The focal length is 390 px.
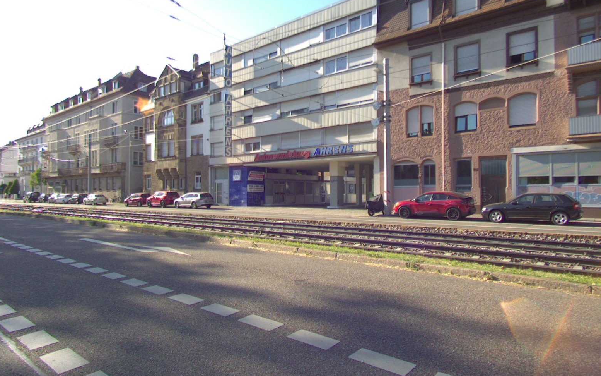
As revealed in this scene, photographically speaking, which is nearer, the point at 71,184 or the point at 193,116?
the point at 193,116

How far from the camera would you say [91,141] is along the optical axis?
5737 centimetres

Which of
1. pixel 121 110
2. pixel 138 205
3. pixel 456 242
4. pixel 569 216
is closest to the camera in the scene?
pixel 456 242

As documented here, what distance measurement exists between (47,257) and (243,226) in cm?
947

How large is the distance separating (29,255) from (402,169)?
2553 cm

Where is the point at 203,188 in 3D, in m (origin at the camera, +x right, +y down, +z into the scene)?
(-10.59, 0.02, 41.49)

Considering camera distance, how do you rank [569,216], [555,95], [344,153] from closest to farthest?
1. [569,216]
2. [555,95]
3. [344,153]

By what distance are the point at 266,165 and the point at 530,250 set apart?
27.2 metres

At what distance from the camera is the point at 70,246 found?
31.8 ft

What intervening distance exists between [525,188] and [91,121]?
2272 inches

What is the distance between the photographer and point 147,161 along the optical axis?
49.3 metres

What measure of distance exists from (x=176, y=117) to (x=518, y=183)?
34030 mm

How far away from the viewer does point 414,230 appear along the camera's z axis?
581 inches

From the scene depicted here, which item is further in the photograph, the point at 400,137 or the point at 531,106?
the point at 400,137

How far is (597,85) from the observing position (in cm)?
2094

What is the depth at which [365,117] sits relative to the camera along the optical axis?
29.0m

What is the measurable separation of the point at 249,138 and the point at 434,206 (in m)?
20.4

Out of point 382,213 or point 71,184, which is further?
point 71,184

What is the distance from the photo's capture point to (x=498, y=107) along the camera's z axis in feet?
78.1

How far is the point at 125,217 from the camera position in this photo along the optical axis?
78.4ft

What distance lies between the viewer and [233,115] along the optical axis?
3846cm

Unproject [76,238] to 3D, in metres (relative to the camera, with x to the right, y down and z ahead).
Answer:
(-6.84, 1.49, 11.41)

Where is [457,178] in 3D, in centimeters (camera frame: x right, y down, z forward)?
(1003, -59, 2537)
